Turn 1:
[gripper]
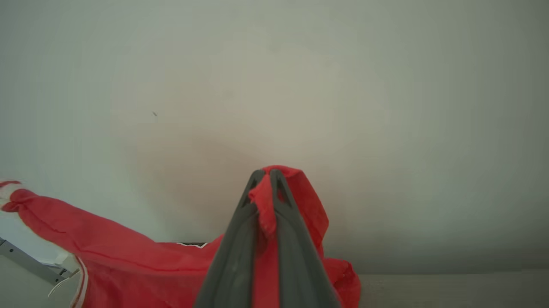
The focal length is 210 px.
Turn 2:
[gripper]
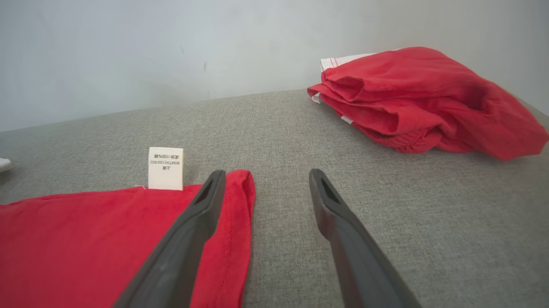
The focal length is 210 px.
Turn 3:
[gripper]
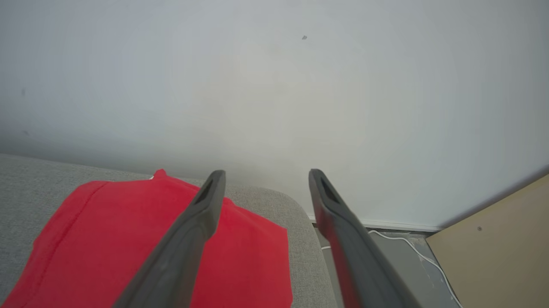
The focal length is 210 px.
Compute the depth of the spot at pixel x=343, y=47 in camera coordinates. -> The estimated depth of the spot at pixel x=343, y=47 from the camera is 0.298 metres.
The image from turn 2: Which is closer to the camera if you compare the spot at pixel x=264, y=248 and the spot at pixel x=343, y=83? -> Comparing the spot at pixel x=264, y=248 with the spot at pixel x=343, y=83, the nearer to the camera is the spot at pixel x=264, y=248.
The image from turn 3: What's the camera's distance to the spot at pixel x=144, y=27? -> The distance between the lens and the spot at pixel x=144, y=27 is 0.255 metres.
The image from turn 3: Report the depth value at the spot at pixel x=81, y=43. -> Measured from the camera, the spot at pixel x=81, y=43 is 0.260 metres away.
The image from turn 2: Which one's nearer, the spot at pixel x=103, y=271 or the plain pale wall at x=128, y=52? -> Of the spot at pixel x=103, y=271 and the plain pale wall at x=128, y=52, the one in front from the camera's view is the spot at pixel x=103, y=271.
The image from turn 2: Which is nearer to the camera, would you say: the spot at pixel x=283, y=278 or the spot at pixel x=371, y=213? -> When the spot at pixel x=283, y=278 and the spot at pixel x=371, y=213 are compared by distance to the camera, the closer is the spot at pixel x=283, y=278.
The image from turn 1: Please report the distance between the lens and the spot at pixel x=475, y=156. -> By my estimate, the spot at pixel x=475, y=156 is 0.237 metres from the camera.
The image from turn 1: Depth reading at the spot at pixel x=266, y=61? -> By my estimate, the spot at pixel x=266, y=61 is 0.211 metres from the camera.
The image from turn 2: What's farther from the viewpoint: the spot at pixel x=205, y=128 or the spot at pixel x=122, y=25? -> Of the two, the spot at pixel x=205, y=128 and the spot at pixel x=122, y=25, the farther is the spot at pixel x=122, y=25.
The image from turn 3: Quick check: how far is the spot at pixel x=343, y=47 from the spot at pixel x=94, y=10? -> From the spot at pixel x=343, y=47 to the spot at pixel x=94, y=10 it is 0.314 metres.
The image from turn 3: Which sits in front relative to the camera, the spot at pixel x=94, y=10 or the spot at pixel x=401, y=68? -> Comparing the spot at pixel x=94, y=10 with the spot at pixel x=401, y=68, the nearer to the camera is the spot at pixel x=94, y=10.
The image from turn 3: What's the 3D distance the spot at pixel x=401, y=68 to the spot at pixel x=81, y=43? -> As the crow flies, the spot at pixel x=401, y=68 to the spot at pixel x=81, y=43 is 0.458 metres.
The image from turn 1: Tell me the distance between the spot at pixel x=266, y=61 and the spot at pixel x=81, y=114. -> The real-world distance between the spot at pixel x=266, y=61 and the spot at pixel x=81, y=114 is approximately 0.262 metres.
